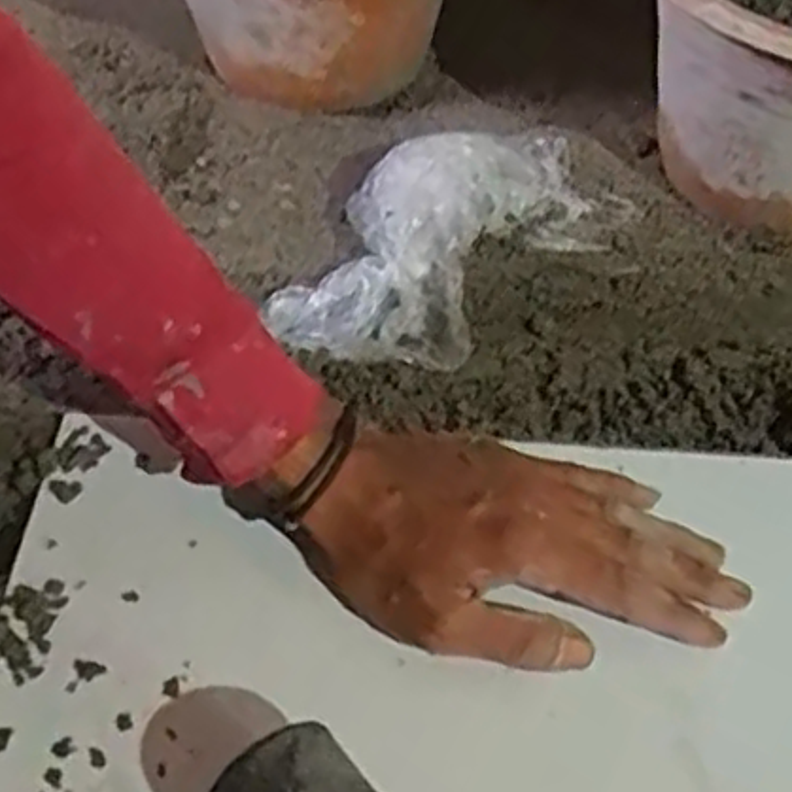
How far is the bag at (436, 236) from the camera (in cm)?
63.5
